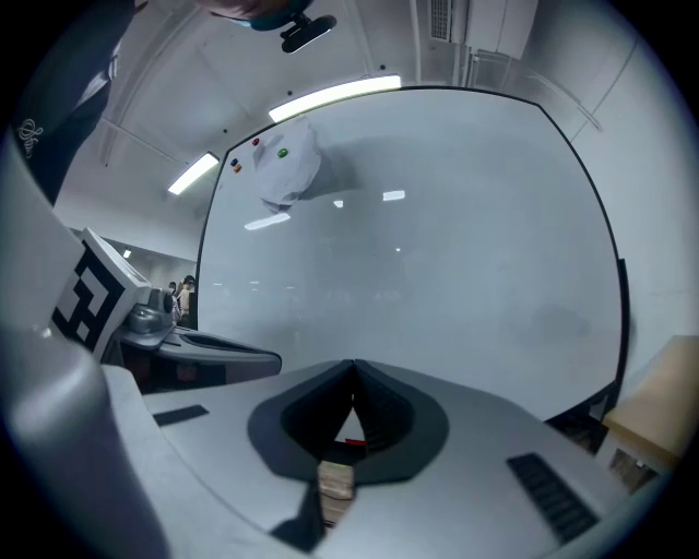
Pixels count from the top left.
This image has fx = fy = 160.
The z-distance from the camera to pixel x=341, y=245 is 29 centimeters.
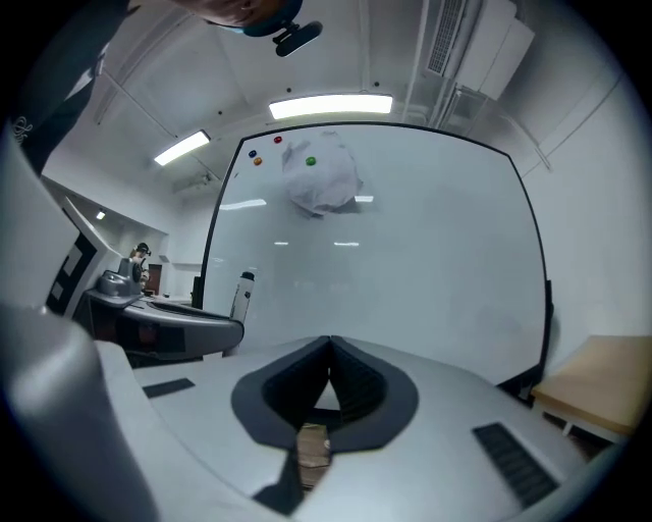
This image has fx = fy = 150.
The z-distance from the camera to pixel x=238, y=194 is 44 centimeters.
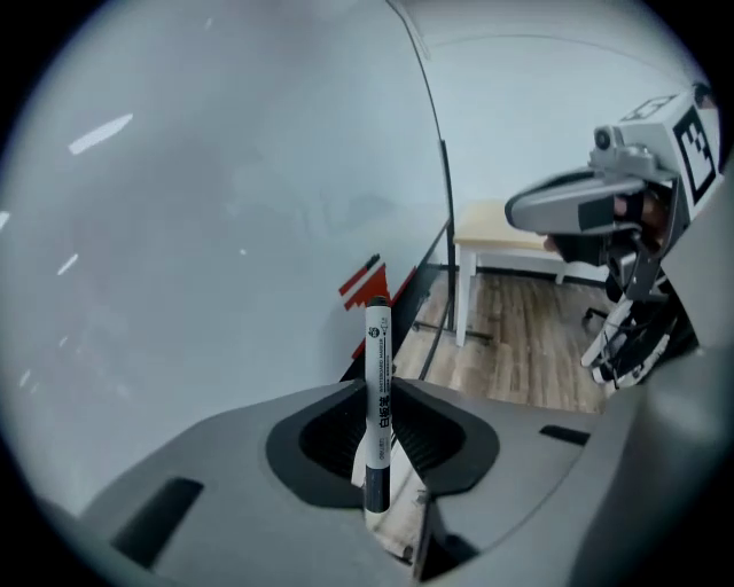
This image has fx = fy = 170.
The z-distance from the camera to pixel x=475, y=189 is 121 centimeters.
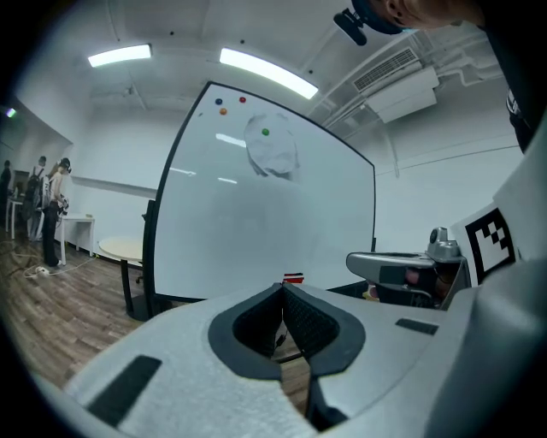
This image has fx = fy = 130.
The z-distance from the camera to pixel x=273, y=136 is 51 centimeters.
